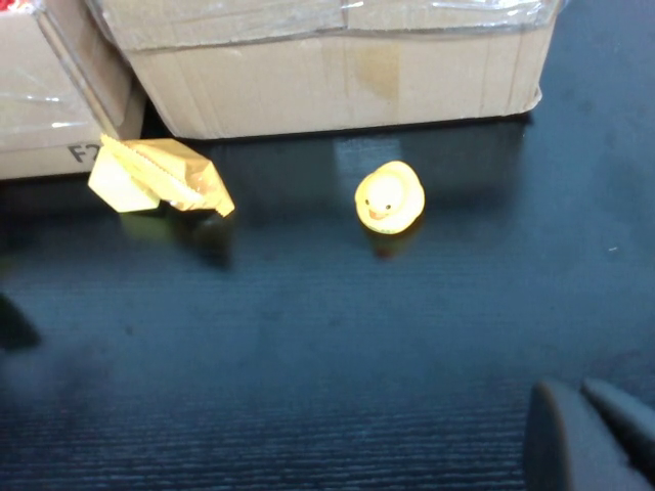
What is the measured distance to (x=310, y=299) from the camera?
421 millimetres

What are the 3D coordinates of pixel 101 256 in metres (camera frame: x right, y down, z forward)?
(-0.163, -0.002, 0.455)

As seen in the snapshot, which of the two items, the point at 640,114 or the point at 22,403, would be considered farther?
the point at 640,114

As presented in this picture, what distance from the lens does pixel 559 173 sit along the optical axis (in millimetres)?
452

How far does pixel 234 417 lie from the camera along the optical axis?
38.5 cm

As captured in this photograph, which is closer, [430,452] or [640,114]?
[430,452]

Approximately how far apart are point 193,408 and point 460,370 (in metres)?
0.168

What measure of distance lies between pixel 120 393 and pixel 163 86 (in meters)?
0.216

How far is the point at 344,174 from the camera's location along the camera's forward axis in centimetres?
47.2

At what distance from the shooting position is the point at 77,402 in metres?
0.401

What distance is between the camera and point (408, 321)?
1.329 feet

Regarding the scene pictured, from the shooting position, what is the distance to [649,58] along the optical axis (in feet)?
1.634

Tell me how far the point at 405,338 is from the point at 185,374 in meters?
0.144

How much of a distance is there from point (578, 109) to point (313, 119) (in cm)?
20.3

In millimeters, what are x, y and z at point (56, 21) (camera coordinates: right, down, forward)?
(-162, -143, 378)

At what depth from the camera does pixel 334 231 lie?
1.463ft

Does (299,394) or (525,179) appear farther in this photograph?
(525,179)

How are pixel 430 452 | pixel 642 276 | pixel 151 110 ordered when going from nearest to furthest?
1. pixel 430 452
2. pixel 642 276
3. pixel 151 110

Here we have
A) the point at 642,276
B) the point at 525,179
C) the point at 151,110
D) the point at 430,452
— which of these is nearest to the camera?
the point at 430,452

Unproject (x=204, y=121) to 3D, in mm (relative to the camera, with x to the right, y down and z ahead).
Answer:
(-94, -107, 483)

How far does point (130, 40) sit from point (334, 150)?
16.5cm

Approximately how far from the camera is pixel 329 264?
0.433 metres

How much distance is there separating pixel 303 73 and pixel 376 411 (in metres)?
0.235
